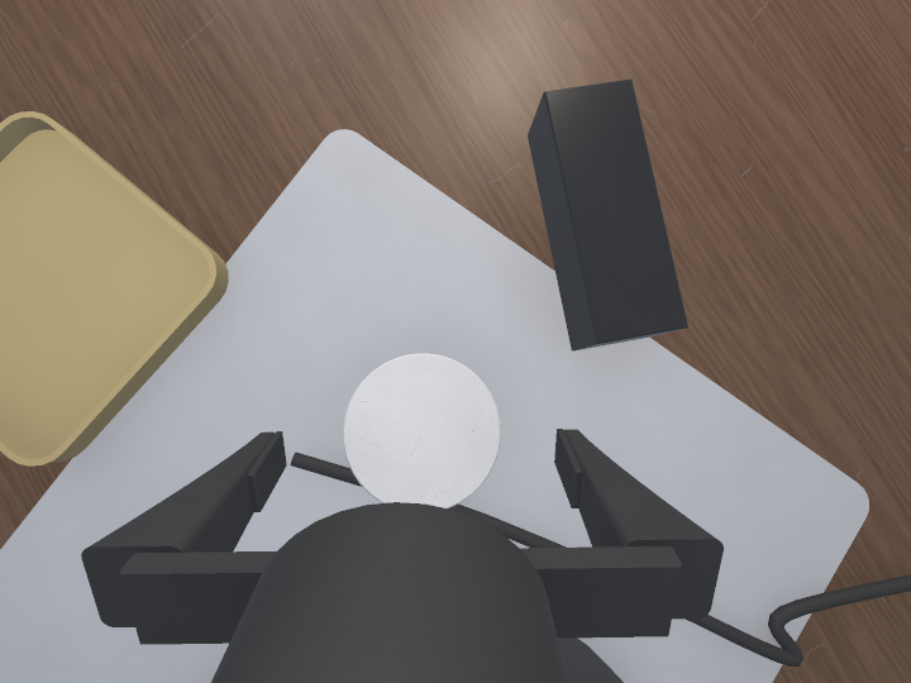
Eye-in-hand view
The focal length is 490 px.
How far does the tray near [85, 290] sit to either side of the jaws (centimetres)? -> left 17.3
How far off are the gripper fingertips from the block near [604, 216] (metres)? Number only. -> 0.134
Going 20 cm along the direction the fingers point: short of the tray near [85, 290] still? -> No.
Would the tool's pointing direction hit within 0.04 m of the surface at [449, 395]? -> Yes.
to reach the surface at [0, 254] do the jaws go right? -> No.
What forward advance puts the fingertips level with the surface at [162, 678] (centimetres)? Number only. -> 2.4
